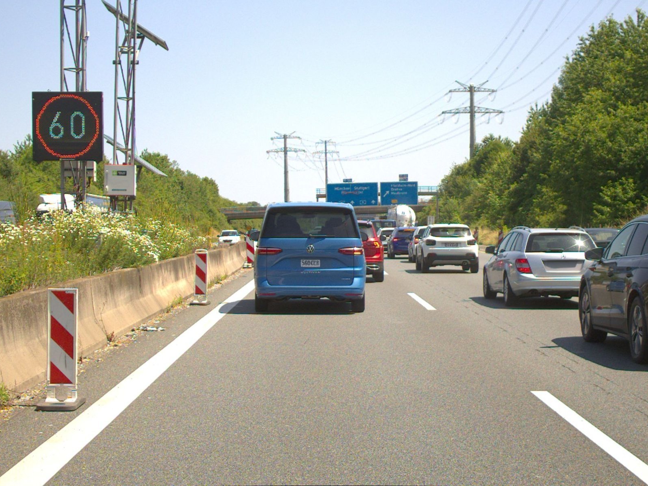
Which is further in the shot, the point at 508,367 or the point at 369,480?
the point at 508,367

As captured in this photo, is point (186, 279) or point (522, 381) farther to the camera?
point (186, 279)

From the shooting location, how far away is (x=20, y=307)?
41.4ft

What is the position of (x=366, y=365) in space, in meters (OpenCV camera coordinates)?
(0.45, 1.28, 14.65)

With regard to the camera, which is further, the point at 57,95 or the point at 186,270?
the point at 186,270

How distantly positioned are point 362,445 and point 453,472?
106 centimetres

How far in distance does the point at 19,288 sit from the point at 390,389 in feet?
12.2

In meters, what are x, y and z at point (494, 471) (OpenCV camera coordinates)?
(1.04, 1.39, 8.48)

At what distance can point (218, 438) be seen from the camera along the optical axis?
31.9 ft

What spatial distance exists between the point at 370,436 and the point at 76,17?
46.7 ft

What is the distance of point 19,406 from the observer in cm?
1127

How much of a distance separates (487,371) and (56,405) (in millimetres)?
4763

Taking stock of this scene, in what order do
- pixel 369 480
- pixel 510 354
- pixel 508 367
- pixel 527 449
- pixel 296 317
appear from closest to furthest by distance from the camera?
pixel 369 480 → pixel 527 449 → pixel 508 367 → pixel 510 354 → pixel 296 317

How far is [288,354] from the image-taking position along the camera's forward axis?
621 inches

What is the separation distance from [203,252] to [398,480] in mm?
22748

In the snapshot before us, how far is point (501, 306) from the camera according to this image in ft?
81.9

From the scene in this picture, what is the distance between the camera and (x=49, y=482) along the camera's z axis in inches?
319

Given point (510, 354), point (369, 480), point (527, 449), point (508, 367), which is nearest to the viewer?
point (369, 480)

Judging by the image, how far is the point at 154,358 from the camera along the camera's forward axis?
1521 cm

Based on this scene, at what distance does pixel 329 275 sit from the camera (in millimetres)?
22862

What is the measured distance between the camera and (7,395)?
1117 cm

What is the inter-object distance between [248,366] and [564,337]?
557 cm

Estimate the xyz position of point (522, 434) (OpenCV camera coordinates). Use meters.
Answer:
(1.44, 1.38, 10.06)
